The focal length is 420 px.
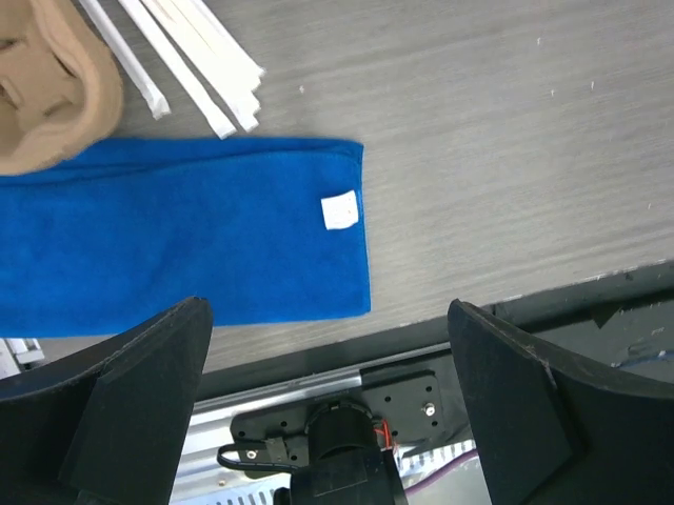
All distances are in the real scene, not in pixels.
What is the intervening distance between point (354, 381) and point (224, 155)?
23.2cm

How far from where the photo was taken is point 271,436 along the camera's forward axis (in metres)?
0.396

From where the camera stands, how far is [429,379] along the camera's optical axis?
0.395m

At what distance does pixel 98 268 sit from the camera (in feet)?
1.060

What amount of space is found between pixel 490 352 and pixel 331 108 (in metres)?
0.260

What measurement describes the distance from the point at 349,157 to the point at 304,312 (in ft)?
0.438

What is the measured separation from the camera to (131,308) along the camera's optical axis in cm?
33.4

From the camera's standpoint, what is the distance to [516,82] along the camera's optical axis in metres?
0.331

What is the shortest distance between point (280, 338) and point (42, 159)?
22.2cm

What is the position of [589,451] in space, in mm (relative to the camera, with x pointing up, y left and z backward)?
(-33, -42, -68)

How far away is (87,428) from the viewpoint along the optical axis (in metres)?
0.075

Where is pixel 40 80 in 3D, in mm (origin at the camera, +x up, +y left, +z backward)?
(116, 197, -271)

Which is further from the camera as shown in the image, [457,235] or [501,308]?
[501,308]

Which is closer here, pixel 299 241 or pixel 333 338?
pixel 299 241

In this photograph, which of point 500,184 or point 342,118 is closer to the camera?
point 342,118

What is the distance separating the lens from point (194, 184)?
12.35 inches

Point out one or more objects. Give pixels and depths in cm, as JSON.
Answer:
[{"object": "blue cloth", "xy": [179, 237], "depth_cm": 32.3}, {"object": "cardboard cup carrier", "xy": [47, 89], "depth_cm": 27.4}]

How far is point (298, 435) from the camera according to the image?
39.8cm
